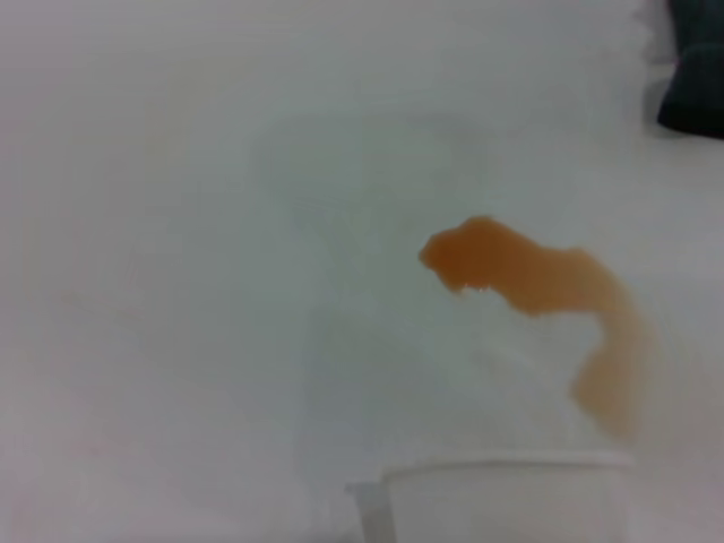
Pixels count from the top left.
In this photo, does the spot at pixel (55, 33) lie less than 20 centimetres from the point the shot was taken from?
nope
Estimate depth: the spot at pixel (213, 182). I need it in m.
0.296 metres
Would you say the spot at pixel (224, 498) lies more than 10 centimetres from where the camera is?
yep
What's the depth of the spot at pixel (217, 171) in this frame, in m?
0.299 metres
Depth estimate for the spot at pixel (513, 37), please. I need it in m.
0.342 metres
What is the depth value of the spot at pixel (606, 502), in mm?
235 millimetres
